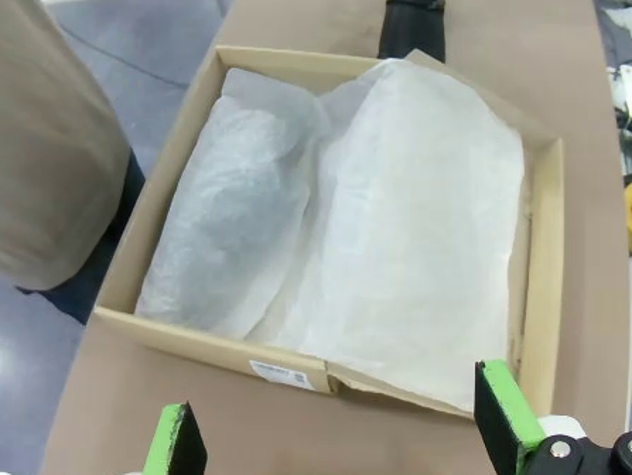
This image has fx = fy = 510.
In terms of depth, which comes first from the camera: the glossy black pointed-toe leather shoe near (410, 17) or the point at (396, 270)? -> the point at (396, 270)
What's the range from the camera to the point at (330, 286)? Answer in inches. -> approx. 16.6 in
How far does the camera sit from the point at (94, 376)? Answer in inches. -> approx. 20.6 in
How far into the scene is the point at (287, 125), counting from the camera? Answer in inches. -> approx. 22.2 in
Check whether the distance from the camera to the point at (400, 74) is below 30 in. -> yes
